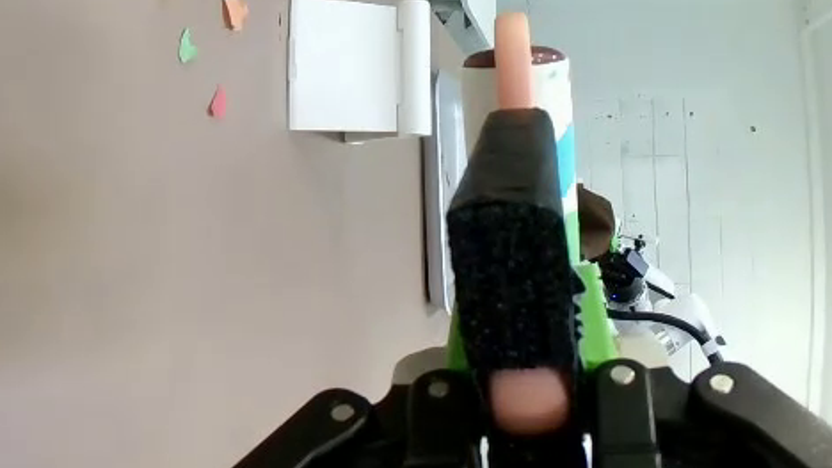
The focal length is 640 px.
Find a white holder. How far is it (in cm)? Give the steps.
Position in the image: (358, 54)
Edges: (288, 68), (431, 68)
Span in pixels = 431 - 288 = 143 px
Physical span ≈ 11.1 cm
Depth = focal length · physical span / span in pixels = 640 · 11.1 / 143 = 49.7 cm
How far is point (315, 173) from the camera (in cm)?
51.2
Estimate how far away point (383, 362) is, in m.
0.669
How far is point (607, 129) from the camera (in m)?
4.185
